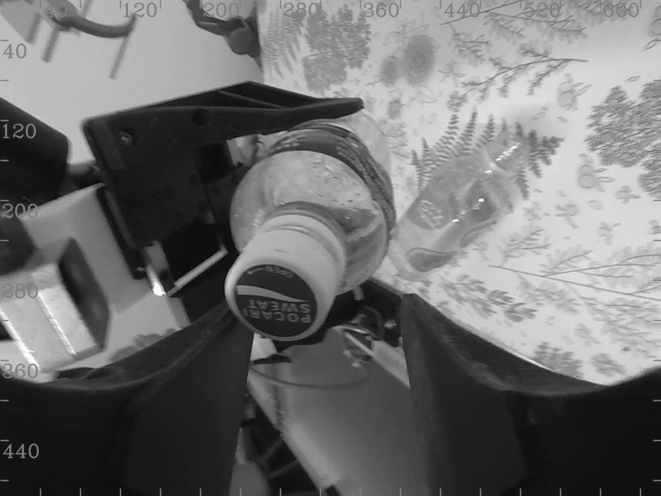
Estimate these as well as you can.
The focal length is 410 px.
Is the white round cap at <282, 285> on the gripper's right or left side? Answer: Left.
